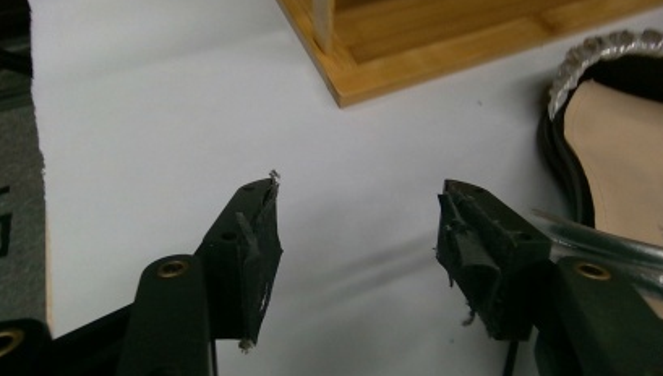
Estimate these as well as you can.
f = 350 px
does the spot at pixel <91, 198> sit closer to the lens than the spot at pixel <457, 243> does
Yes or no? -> No
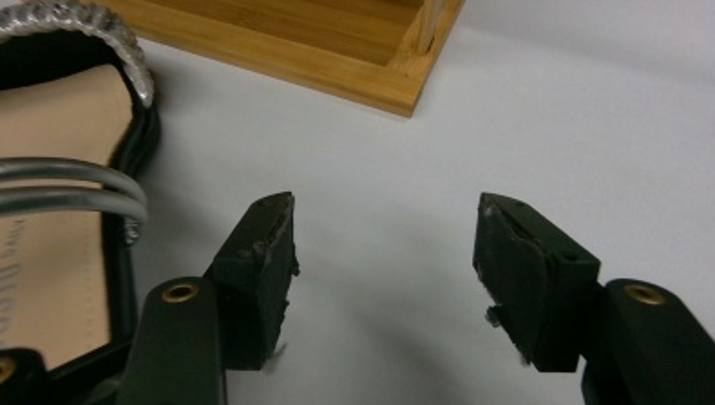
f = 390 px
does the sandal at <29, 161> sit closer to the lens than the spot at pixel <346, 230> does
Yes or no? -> Yes
